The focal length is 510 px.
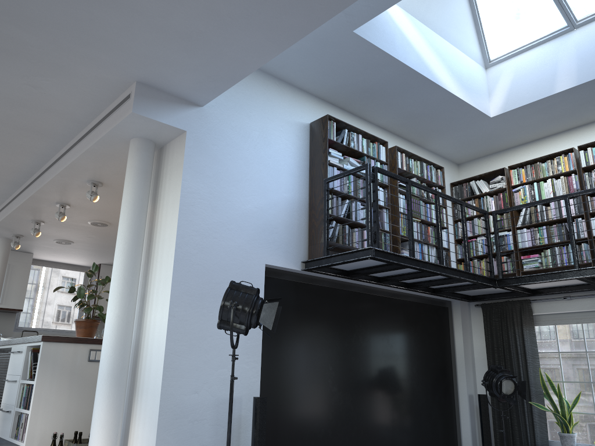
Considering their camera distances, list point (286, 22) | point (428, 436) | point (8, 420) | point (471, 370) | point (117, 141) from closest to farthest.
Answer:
point (286, 22) < point (117, 141) < point (8, 420) < point (428, 436) < point (471, 370)

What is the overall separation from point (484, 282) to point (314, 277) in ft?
6.50

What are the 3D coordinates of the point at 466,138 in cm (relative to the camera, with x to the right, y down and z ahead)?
(231, -88, 705)

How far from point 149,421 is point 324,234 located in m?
2.30

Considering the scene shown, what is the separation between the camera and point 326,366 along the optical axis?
5397 millimetres

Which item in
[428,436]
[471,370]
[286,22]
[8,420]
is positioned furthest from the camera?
[471,370]

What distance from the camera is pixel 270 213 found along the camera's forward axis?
521 cm

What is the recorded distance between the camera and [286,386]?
16.4 ft

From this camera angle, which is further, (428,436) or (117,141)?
(428,436)

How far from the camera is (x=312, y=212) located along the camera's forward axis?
550 cm

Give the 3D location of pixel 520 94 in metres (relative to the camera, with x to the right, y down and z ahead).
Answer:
(2.70, -1.30, 6.23)

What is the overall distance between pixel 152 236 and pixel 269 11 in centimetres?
234

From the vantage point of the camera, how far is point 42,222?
7796 millimetres

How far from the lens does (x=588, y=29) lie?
577 centimetres

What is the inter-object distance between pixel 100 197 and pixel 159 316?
2866mm

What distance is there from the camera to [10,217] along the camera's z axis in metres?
7.63

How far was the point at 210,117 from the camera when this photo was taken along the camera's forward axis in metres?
4.98

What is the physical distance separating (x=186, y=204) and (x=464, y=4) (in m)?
4.06

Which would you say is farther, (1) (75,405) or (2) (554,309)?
(2) (554,309)

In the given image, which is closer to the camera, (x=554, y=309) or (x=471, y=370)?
(x=554, y=309)

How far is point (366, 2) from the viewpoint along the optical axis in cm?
452

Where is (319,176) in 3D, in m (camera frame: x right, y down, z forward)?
(0.24, -0.28, 5.56)

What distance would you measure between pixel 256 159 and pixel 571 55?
3793 mm
